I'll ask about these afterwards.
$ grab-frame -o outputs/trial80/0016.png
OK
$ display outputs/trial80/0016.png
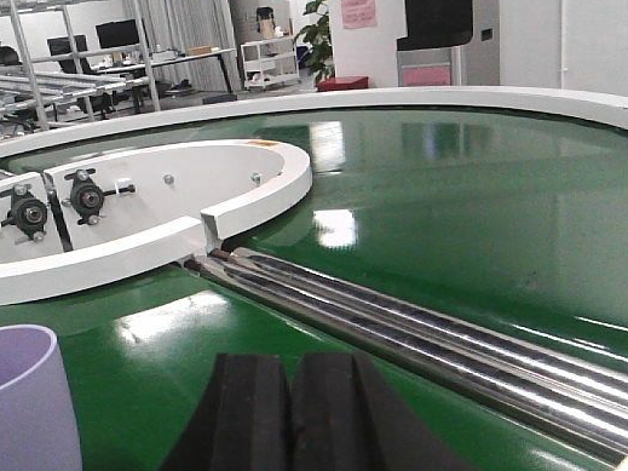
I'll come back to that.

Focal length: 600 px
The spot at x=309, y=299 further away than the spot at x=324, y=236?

no

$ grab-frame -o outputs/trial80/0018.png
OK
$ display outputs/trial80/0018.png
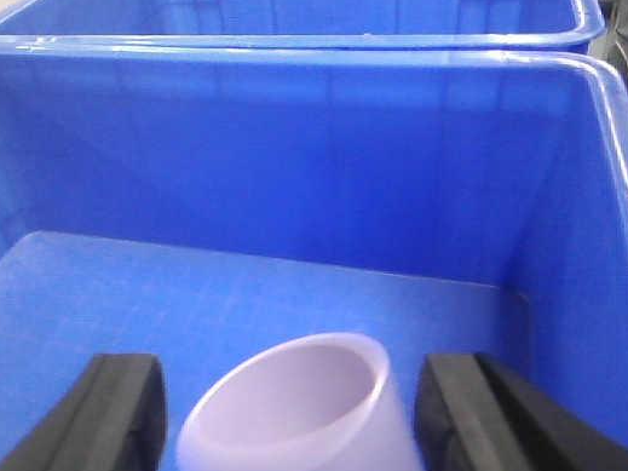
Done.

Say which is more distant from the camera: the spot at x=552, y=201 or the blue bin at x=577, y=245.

spot at x=552, y=201

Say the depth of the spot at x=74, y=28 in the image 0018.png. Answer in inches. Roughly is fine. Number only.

20

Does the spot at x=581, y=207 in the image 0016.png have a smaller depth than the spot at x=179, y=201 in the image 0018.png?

no

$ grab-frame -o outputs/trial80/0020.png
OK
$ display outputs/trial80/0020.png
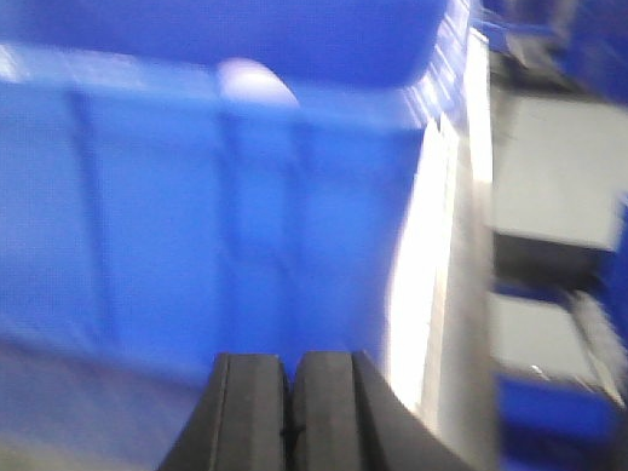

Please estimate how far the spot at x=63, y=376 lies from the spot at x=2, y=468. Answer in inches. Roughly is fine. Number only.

2

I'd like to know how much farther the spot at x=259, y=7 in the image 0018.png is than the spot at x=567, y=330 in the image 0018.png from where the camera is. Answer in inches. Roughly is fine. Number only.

15

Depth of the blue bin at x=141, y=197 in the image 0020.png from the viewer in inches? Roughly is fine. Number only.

10

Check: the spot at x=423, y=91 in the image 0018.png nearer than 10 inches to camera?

no

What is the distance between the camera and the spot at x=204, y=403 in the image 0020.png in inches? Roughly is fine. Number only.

4

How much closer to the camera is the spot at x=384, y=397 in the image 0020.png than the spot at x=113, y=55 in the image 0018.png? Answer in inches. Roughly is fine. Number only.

11

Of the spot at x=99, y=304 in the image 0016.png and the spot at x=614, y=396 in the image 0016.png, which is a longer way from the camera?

spot at x=99, y=304 in the image 0016.png

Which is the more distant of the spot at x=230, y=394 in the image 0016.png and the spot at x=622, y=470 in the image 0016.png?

spot at x=622, y=470 in the image 0016.png

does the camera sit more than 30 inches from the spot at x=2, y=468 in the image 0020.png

no

